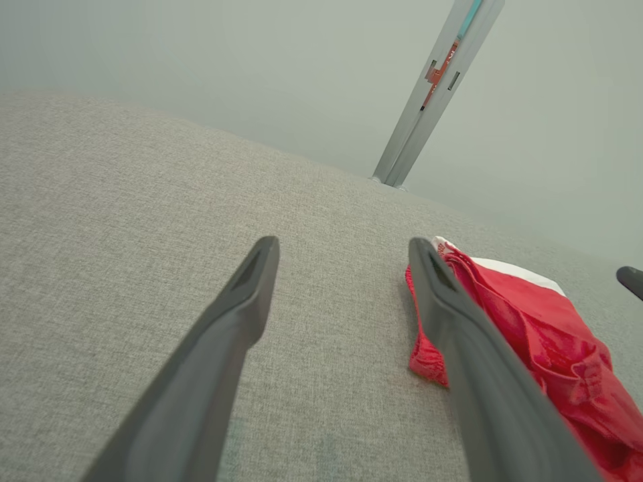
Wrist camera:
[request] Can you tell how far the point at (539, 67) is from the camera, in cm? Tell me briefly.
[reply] The z-distance from the camera to the point at (539, 67) is 57.6 cm.
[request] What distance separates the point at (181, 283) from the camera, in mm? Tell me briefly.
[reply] The point at (181, 283) is at a depth of 208 mm.
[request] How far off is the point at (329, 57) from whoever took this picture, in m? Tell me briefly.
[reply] The camera is separated from the point at (329, 57) by 0.594 m.
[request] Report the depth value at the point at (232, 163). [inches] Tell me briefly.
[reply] Looking through the camera, the point at (232, 163) is about 13.3 in away.
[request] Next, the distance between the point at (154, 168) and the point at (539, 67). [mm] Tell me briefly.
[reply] As the crow flies, the point at (154, 168) to the point at (539, 67) is 683 mm.
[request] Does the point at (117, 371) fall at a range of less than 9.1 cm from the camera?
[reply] no
